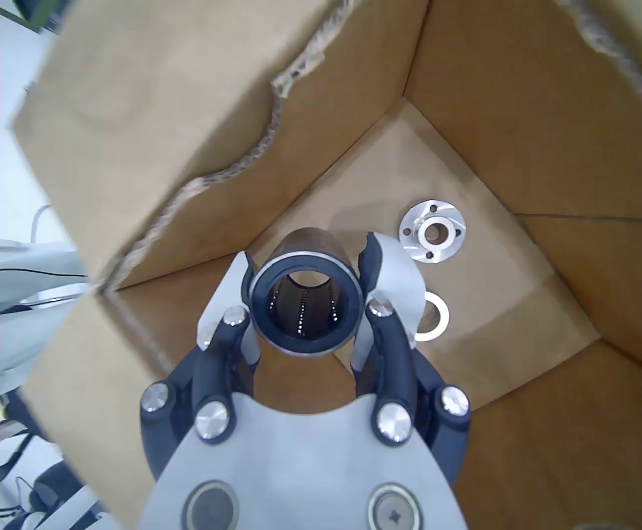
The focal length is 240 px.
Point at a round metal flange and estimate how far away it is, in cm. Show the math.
Location: (433, 227)
Opposite edges: (417, 204), (448, 258)
Size in pixels = √((448 - 417)² + (258 - 204)²) = 62 px
Physical size ≈ 5.7 cm
Depth = focal length × physical size / size in pixels = 240 × 5.7 / 62 = 22.1 cm
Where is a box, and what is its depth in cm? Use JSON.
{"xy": [181, 137], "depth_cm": 9.9}
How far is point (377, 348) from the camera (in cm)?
7.7
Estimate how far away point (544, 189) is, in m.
0.133
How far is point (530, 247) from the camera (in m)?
0.199
